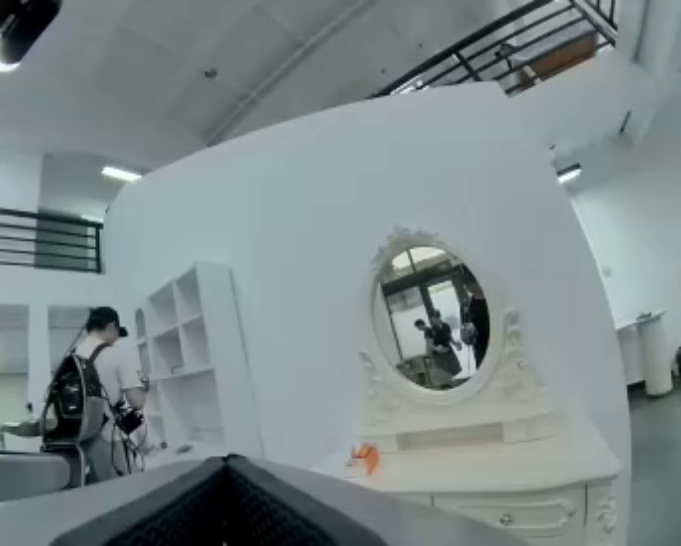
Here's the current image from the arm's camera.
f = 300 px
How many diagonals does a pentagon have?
A pentagon has five diagonals.
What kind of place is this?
A large indoor room with white walls.
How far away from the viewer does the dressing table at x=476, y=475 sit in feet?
2.5 ft
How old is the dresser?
Can't tell from the photo.
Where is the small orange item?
It is on the white dressing table, below the oval mirror.
